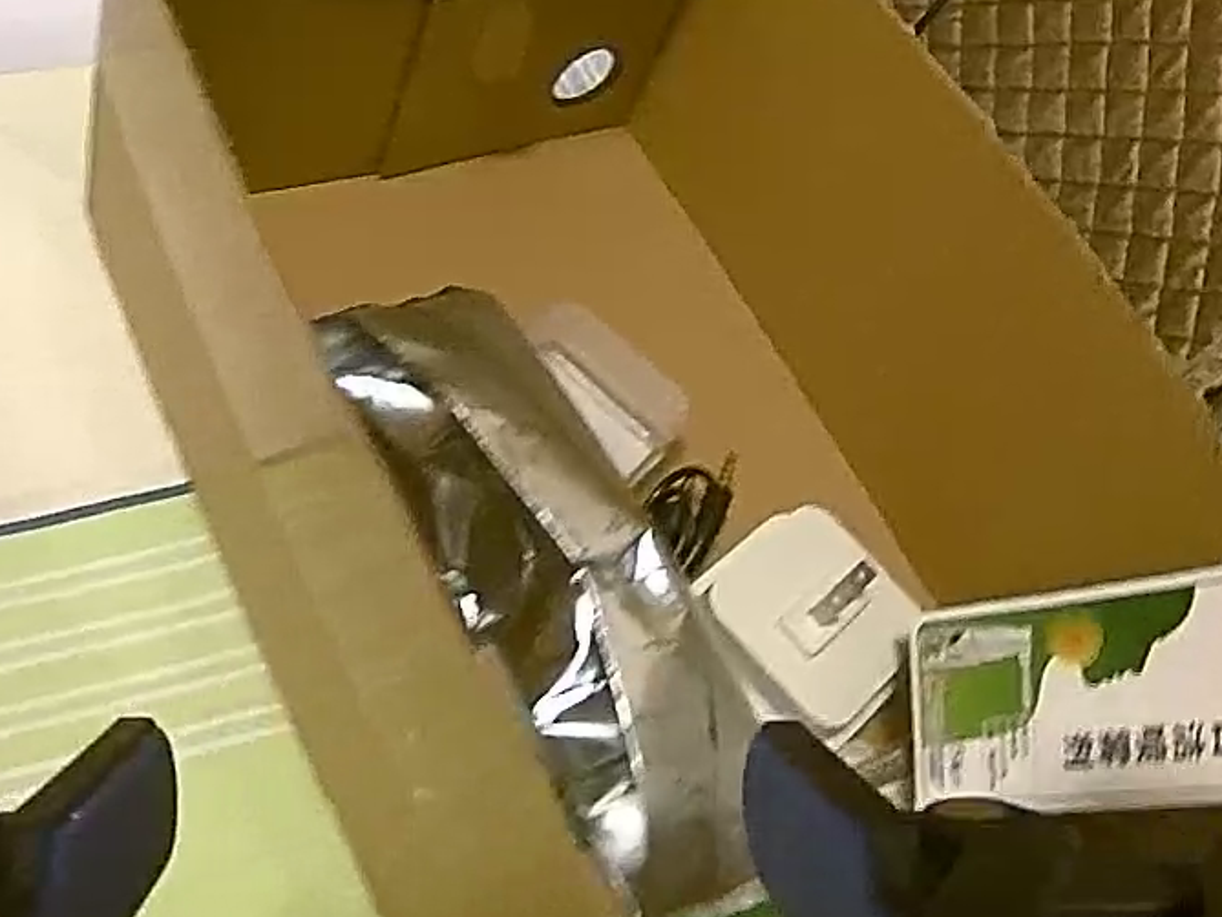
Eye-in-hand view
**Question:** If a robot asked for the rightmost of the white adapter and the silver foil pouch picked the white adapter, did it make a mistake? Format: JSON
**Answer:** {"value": "no"}

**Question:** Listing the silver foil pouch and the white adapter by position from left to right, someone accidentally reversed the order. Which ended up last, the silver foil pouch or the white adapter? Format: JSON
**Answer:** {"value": "the silver foil pouch"}

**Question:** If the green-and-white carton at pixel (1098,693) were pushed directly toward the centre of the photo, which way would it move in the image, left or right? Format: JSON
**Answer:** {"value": "left"}

